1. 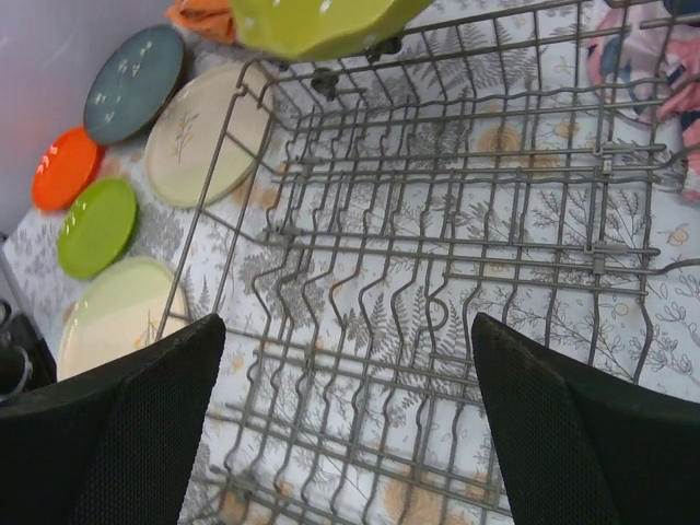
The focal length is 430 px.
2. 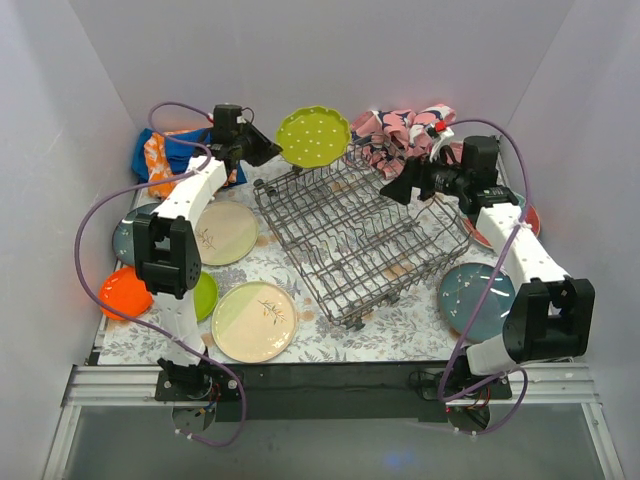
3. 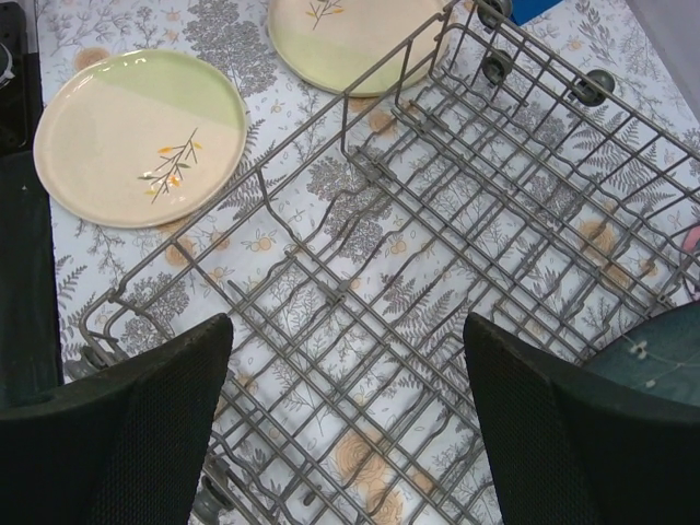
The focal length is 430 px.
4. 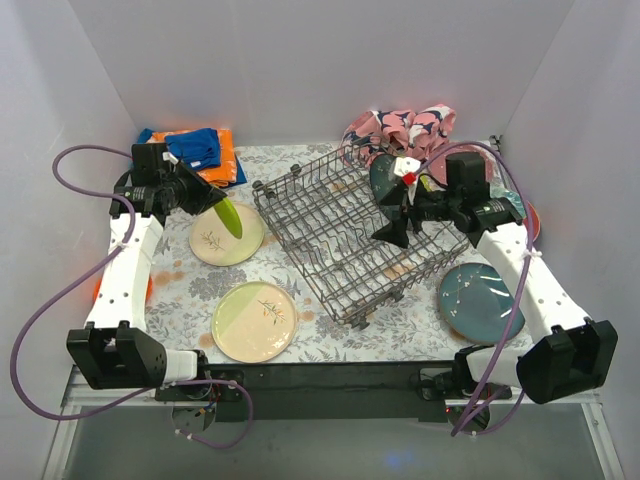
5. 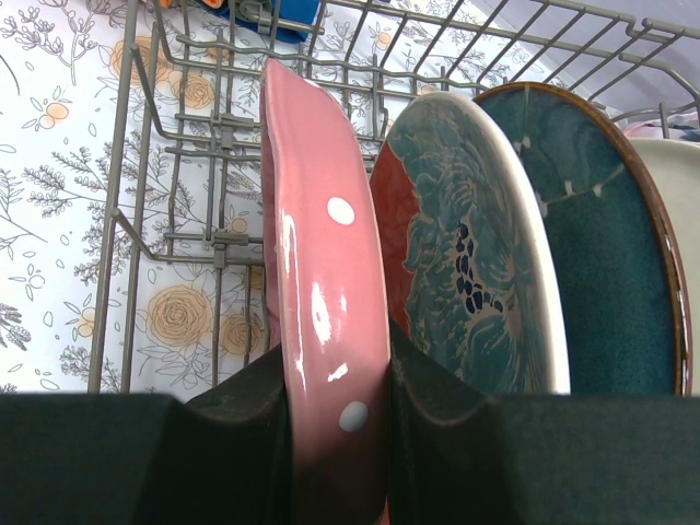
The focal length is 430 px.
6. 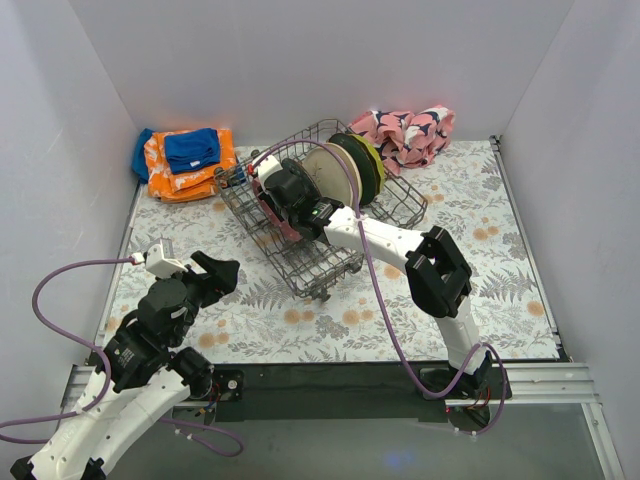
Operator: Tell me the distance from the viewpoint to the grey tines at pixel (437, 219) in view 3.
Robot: Roughly 430 mm.
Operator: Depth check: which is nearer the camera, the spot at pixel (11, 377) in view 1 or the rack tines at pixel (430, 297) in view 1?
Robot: The rack tines at pixel (430, 297) in view 1.
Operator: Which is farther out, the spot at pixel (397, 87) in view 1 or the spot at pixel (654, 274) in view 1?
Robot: The spot at pixel (397, 87) in view 1.
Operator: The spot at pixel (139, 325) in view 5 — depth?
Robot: Roughly 268 mm.
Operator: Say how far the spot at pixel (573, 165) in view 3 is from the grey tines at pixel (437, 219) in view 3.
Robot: Roughly 152 mm.
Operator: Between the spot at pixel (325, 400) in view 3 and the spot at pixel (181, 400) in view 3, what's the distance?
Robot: Roughly 274 mm.
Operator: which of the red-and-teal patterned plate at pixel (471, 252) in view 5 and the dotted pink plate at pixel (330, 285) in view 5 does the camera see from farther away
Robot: The red-and-teal patterned plate.
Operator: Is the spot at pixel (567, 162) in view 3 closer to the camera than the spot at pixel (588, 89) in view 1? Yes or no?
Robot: No.
